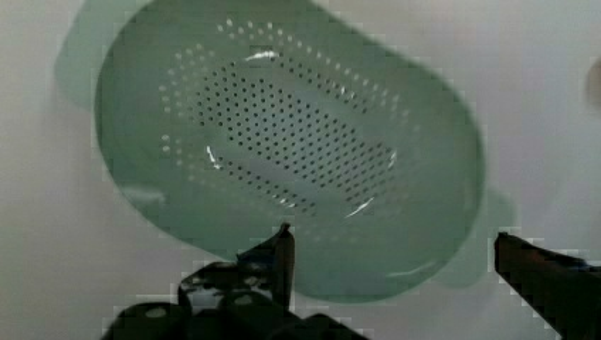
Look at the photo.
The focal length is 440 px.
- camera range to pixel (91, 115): 275 millimetres
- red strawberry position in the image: no red strawberry visible
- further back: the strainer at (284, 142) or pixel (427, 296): pixel (427, 296)
